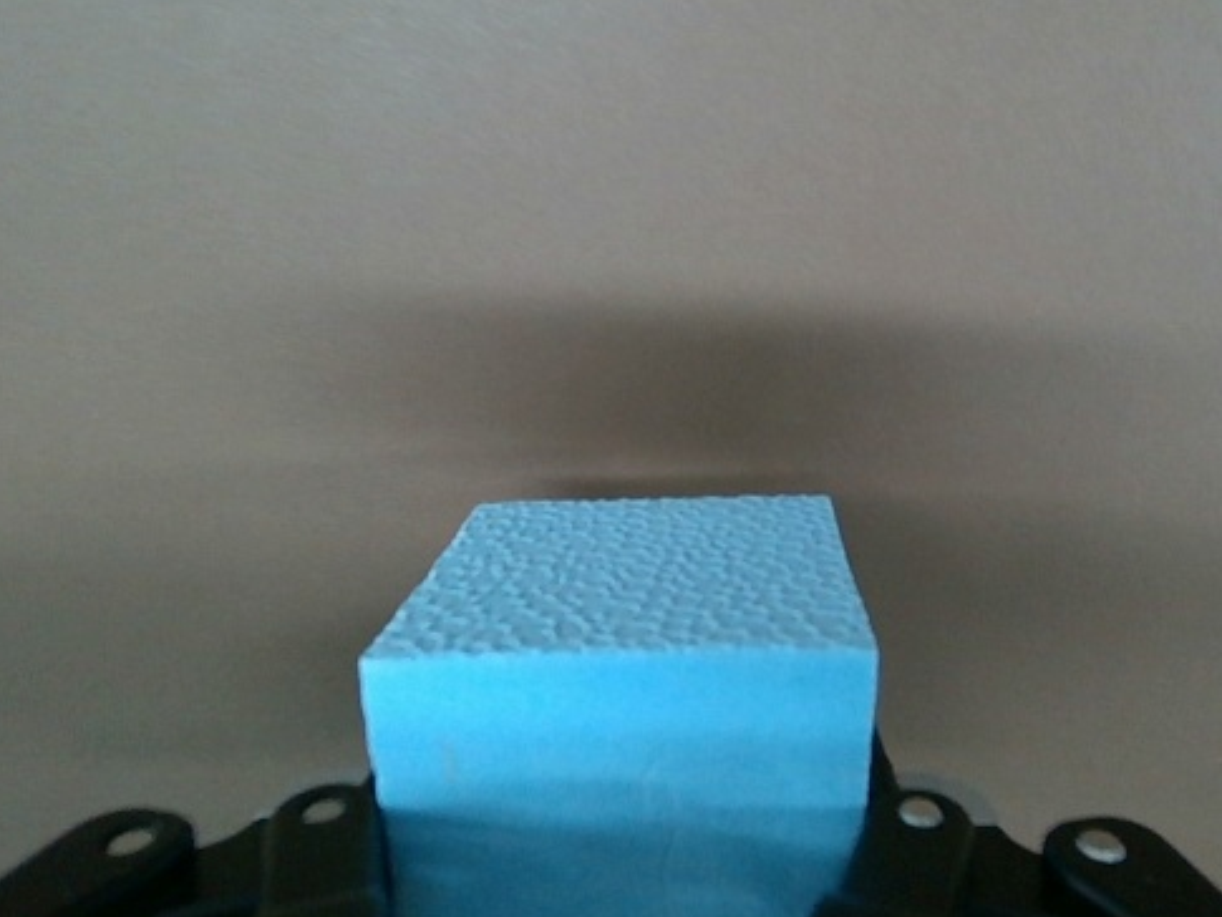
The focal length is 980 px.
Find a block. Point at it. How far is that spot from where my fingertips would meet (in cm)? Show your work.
Where the fingertips would meet: at (649, 720), depth ≈ 16.4 cm
Block: at (621, 691), depth ≈ 11.1 cm
Ahead = object depth - fingertip depth = 11.1 - 16.4 = -5.3 cm
Right of the fingertips ≈ 0.0 cm
Down from the fingertips ≈ -2.3 cm
Straight-line distance = √(ahead² + right² + down²) = √((-5.3)² + 0.0² + (-2.3)²) = 5.8 cm
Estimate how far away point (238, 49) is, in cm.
18.3
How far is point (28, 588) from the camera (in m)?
0.201
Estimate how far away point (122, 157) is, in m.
0.185
